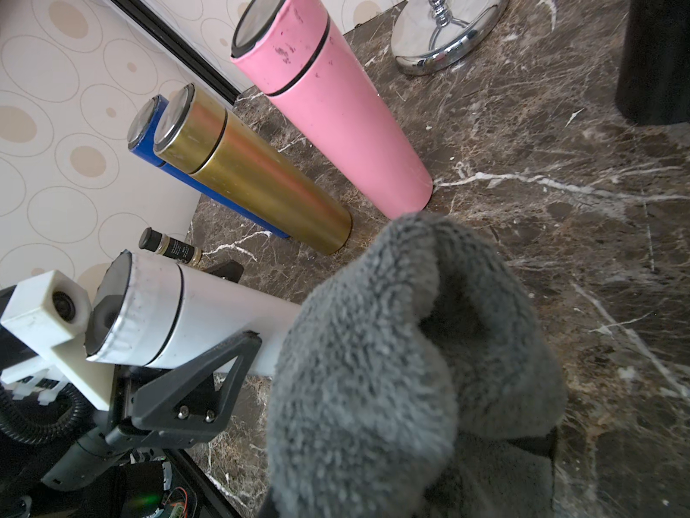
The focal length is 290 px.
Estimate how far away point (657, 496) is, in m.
0.164
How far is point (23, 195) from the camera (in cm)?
52.7
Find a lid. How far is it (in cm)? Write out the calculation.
Pixel: (142, 119)
Opposite edges: (128, 148), (154, 97)
Span in the image = √((154 − 128)² + (148 − 97)²) = 57 px
Physical span ≈ 5.6 cm
Distance = focal length × physical span ÷ span in the image = 290 × 5.6 ÷ 57 = 28.5 cm
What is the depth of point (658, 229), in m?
0.198
